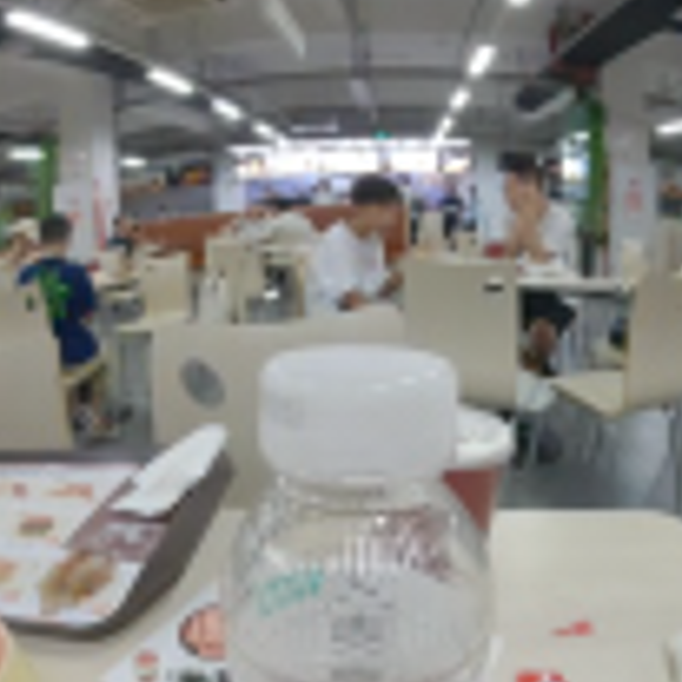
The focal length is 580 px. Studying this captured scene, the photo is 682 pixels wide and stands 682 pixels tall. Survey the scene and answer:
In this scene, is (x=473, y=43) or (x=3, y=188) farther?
(x=3, y=188)

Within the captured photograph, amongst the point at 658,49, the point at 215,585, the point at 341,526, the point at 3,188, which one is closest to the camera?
the point at 341,526

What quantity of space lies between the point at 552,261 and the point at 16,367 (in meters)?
2.292

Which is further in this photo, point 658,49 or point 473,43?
point 473,43

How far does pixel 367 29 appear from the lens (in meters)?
6.287

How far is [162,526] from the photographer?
18.43 inches

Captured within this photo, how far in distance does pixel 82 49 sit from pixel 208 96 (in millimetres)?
2608

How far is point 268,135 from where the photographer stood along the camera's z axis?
799.9cm

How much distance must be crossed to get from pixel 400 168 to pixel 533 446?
20.468ft

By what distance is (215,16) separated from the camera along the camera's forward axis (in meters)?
5.506

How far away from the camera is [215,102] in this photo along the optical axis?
7234mm

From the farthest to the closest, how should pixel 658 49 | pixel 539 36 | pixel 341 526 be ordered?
pixel 539 36 → pixel 658 49 → pixel 341 526

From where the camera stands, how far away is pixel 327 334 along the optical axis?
78.1 centimetres

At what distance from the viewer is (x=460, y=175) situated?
7.802 meters

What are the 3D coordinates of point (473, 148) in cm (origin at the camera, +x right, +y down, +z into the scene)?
(182.5, -282.7, 784.9)

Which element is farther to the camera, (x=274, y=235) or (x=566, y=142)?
(x=566, y=142)

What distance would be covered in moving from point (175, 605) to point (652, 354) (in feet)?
5.460

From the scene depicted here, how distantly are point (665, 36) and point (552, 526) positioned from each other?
21.958ft

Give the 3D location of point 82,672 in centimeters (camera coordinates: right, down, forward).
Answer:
(-16.8, 19.9, 29.5)

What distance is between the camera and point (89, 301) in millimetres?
2452

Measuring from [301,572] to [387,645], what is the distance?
1.9 cm

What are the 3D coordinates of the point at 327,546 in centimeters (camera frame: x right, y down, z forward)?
(-0.2, 3.3, 8.9)

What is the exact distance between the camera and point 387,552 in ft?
0.289
